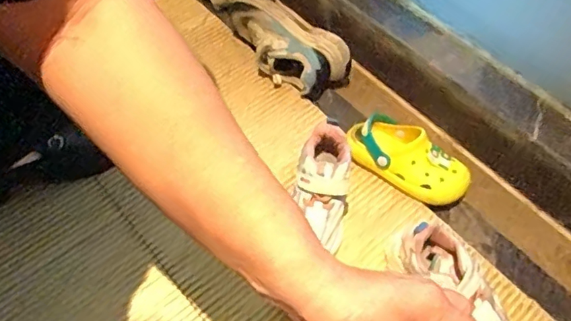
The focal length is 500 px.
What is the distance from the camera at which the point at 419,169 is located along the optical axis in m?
0.67

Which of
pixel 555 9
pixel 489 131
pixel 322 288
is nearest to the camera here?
pixel 322 288

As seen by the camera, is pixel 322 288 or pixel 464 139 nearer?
pixel 322 288

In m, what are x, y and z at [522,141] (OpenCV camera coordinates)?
(0.306, -0.025, 0.643)

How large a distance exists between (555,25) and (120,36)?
0.56 meters

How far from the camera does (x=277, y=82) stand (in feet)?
2.55

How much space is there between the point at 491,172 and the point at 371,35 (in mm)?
269

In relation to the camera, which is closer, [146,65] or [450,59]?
[146,65]

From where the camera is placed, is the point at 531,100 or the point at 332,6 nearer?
the point at 531,100

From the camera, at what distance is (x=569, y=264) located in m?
0.65

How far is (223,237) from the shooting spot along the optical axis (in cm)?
30.2

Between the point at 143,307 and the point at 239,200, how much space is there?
1.175 feet

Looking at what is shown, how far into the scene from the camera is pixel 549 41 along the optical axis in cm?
66.7

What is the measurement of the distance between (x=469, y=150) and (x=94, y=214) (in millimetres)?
534

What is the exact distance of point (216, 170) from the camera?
0.977 feet

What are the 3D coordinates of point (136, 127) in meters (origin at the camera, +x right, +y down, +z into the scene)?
(-0.091, -0.020, 0.303)

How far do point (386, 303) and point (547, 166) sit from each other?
0.45 m

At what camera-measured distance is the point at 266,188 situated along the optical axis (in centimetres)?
30.1

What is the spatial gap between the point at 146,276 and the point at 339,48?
1.380ft

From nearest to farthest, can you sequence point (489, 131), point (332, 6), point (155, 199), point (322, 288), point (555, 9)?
point (322, 288), point (155, 199), point (555, 9), point (489, 131), point (332, 6)

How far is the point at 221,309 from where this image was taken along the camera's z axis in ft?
2.01

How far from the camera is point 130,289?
606 mm

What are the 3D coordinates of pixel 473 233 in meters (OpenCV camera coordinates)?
(0.253, 0.098, 0.672)
